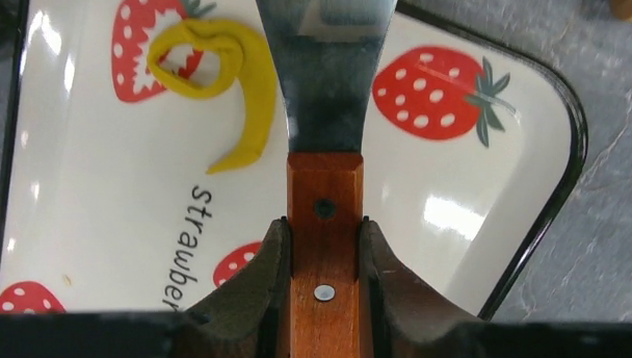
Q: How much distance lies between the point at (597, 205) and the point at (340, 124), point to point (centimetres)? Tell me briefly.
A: The point at (597, 205) and the point at (340, 124) sit about 15.5 cm from each other.
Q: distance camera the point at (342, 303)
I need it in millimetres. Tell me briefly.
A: In this image, the depth of the point at (342, 303) is roughly 147 mm.
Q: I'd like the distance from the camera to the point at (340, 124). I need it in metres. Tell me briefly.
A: In this image, the depth of the point at (340, 124) is roughly 0.133 m.
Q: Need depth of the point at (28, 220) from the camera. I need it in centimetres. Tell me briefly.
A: The point at (28, 220) appears at a camera distance of 26.3 cm.
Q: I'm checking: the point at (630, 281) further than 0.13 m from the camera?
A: yes
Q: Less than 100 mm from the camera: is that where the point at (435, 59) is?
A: no
